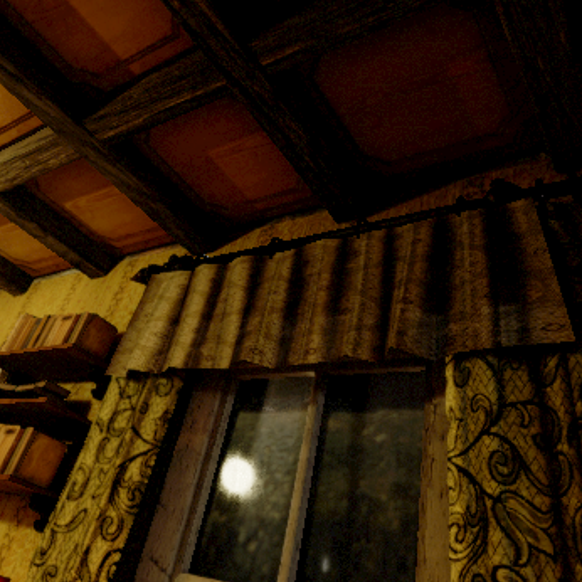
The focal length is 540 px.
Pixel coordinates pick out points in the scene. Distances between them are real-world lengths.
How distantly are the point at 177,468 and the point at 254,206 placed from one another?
45.7 inches

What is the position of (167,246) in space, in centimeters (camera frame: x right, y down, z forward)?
(-69, -26, 294)

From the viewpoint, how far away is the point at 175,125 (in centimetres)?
214

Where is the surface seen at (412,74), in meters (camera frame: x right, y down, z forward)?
(0.40, -0.73, 1.73)

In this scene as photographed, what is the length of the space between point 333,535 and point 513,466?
623 mm

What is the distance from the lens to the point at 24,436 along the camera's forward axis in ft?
7.42

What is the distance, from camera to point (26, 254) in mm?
3374

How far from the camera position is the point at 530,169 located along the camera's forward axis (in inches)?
74.6

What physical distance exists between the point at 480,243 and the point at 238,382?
3.60 feet

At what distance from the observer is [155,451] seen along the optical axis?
1967mm

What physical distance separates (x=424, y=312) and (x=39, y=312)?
261 centimetres

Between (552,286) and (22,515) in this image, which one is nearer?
(552,286)

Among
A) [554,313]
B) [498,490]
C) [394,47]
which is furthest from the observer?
[394,47]

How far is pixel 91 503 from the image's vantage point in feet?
6.52

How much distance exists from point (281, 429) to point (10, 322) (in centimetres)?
234

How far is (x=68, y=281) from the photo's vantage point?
3.34 m

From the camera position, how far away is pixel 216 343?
6.47 feet

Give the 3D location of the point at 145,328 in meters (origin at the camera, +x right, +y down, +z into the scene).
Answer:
(-0.59, 0.14, 2.20)

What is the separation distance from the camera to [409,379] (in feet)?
5.91

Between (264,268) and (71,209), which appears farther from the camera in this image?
(71,209)

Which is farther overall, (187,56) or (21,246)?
(21,246)

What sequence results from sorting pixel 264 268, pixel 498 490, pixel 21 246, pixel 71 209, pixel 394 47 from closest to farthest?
pixel 498 490, pixel 394 47, pixel 264 268, pixel 71 209, pixel 21 246

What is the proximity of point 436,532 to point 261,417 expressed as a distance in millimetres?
766
